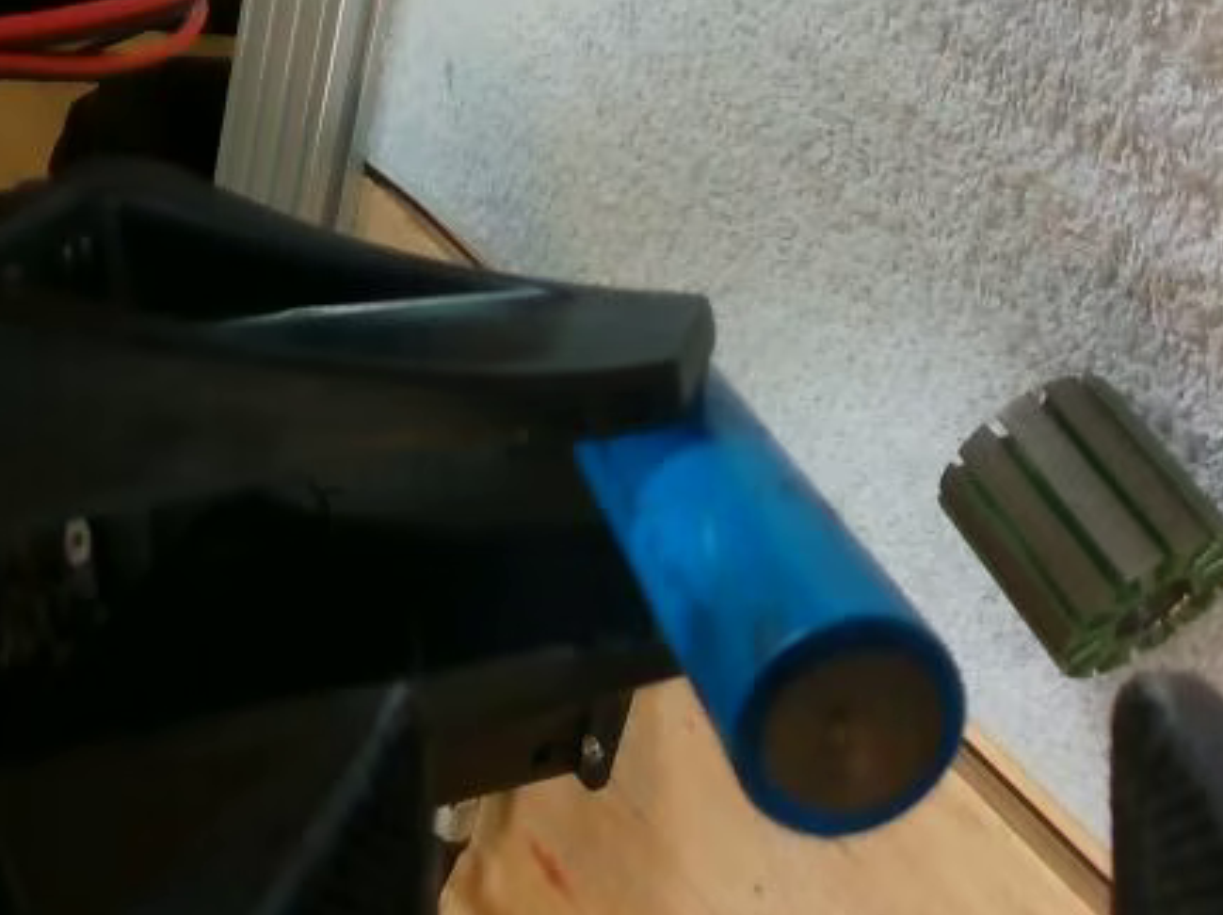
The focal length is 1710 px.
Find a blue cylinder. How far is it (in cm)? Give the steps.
Location: (828, 690)
Opposite edges: (679, 660), (870, 558)
Size in the image = √((870 − 679)² + (660 − 558)²) = 217 px
Actual size ≈ 1.7 cm
Distance = focal length × actual size ÷ size in the image = 1710 × 1.7 ÷ 217 = 13.4 cm
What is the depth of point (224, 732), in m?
0.16
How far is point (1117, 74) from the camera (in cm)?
33.4
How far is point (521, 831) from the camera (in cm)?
53.1
